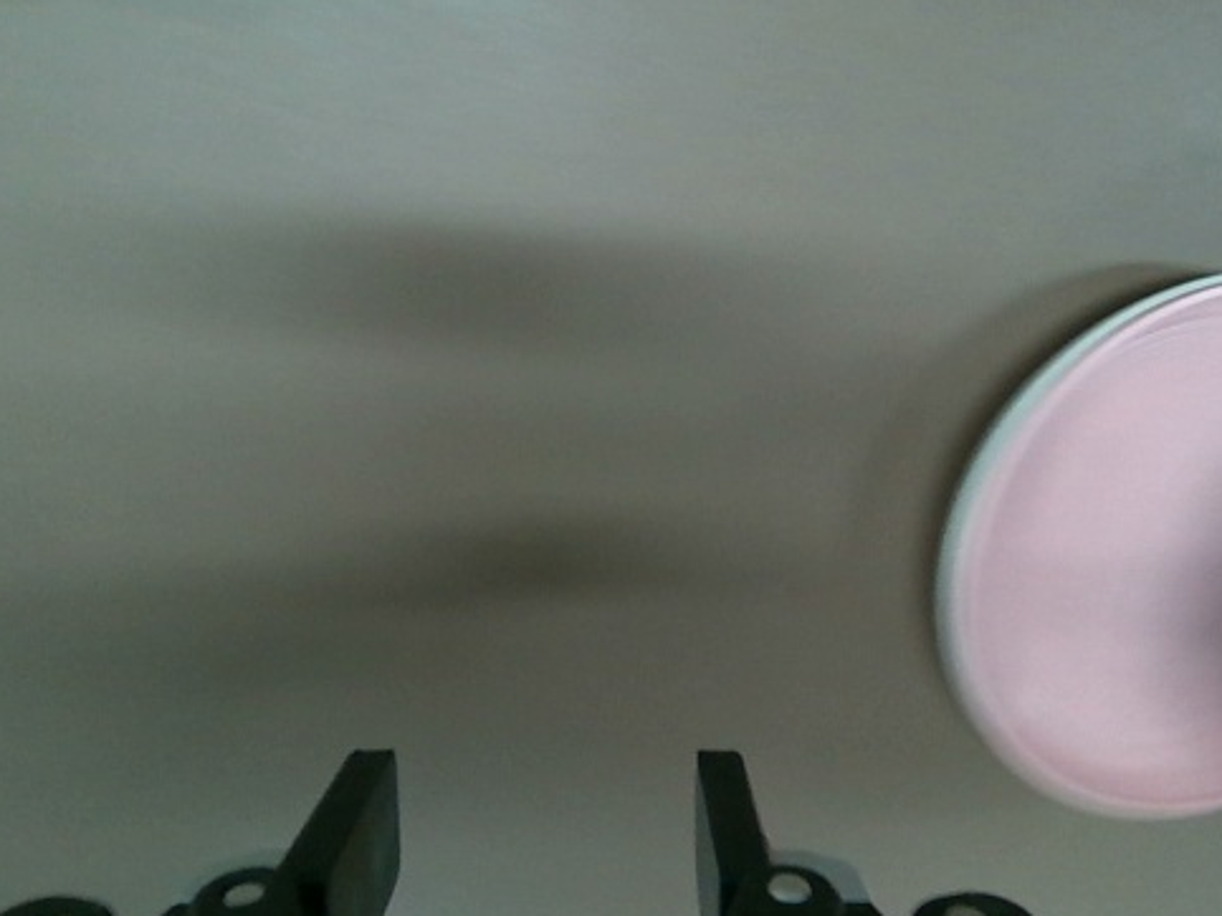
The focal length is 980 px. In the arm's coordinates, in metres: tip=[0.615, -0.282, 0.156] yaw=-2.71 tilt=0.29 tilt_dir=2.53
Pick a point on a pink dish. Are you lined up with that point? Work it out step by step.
Pink dish: at (1172, 585)
Spot straight below the gripper: (495, 467)
Error right in the image ≈ 0.241 m
Error up in the image ≈ -0.063 m
Image right, in the arm's axes = (cos(yaw), sin(yaw)) = (cos(-2.71), sin(-2.71)) = (-0.908, -0.418)
Image up, in the arm's axes = (-sin(yaw), cos(yaw)) = (0.418, -0.908)
Move = error right × image right + error up × image up = 0.241 × (-0.908, -0.418) + (-0.063) × (0.418, -0.908) = (-0.245, -0.044) m
Target = tip + move = (0.615, -0.282) + (-0.245, -0.044) = (0.370, -0.326) m
Length of the move = √((-0.245)² + (-0.044)²) = 0.249 m
Lined up (within 0.02 m)? 0.249 ≥ 0.02, so no
